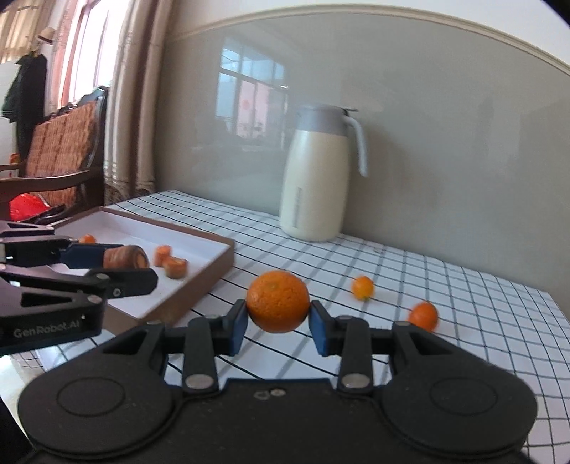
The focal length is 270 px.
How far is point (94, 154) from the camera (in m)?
0.79
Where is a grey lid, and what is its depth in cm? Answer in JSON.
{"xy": [315, 118], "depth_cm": 46.0}
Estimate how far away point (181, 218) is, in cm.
58.1
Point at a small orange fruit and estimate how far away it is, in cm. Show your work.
Pixel: (363, 287)
Opposite edges: (351, 288), (374, 288)
Apparent size = 374 - 351 = 23 px
Actual size ≈ 3.2 cm
Depth = focal length × actual size / apparent size = 270 × 3.2 / 23 = 37.6 cm
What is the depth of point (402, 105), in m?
0.47
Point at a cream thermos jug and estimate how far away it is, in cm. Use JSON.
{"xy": [317, 170], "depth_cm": 48.3}
